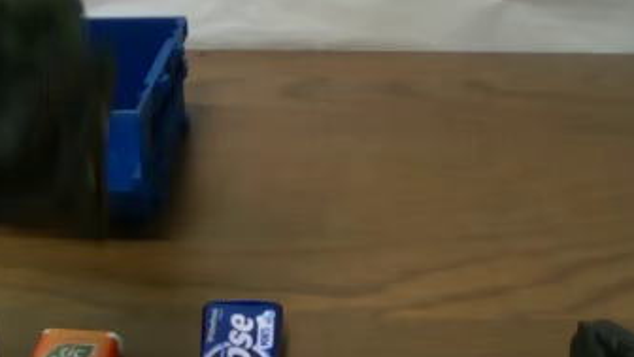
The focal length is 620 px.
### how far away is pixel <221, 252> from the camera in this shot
36.3cm, roughly.

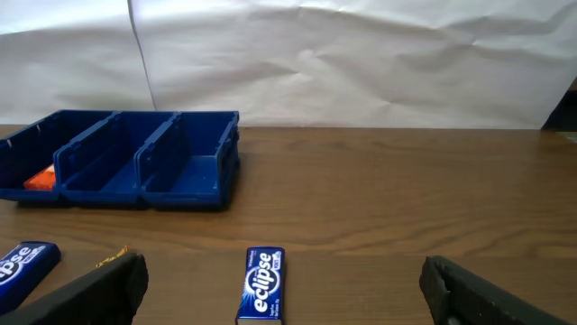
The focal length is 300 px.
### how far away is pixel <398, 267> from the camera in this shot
30.2cm, roughly.

